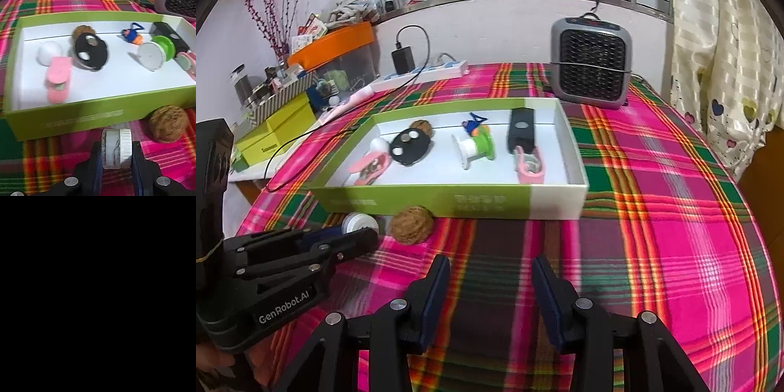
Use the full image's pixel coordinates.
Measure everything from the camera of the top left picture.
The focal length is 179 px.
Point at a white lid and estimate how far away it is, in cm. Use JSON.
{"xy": [116, 148], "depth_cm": 10.4}
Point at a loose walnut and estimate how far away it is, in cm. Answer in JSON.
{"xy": [168, 124], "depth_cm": 12.7}
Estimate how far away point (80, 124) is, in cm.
12.7
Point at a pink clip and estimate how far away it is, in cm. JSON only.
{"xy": [58, 78], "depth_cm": 13.2}
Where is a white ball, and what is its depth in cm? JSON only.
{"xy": [48, 52], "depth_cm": 16.2}
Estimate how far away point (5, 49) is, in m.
0.19
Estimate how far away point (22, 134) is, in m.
0.11
